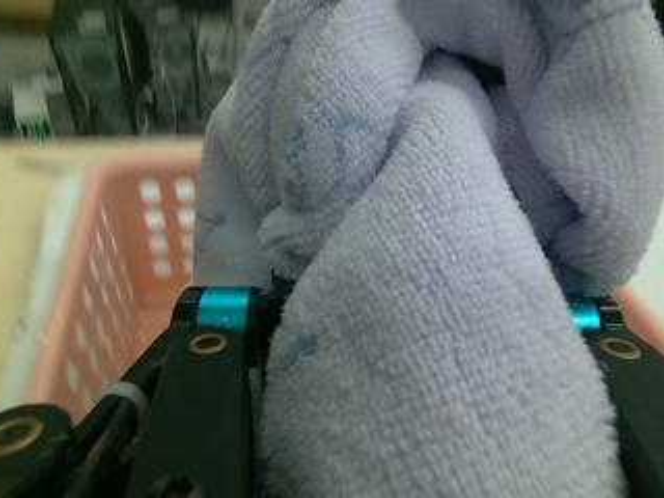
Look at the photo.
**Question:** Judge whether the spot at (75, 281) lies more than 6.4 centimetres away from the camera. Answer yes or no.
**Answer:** yes

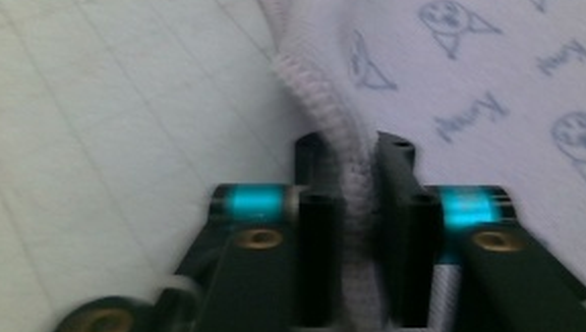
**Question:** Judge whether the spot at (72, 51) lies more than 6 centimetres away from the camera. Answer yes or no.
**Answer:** yes

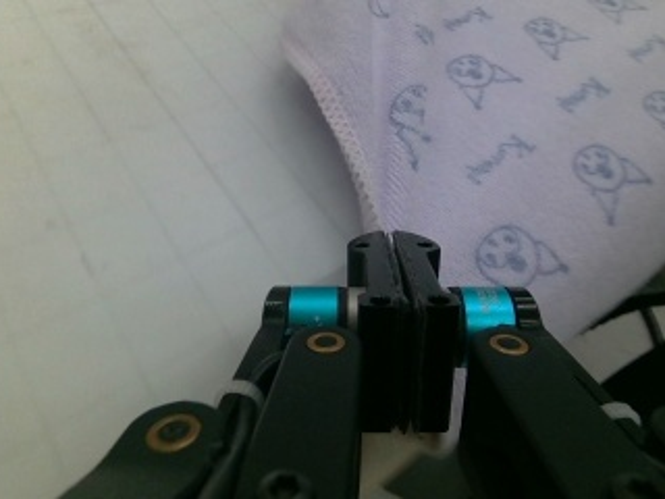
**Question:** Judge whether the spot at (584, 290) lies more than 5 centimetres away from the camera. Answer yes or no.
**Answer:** yes

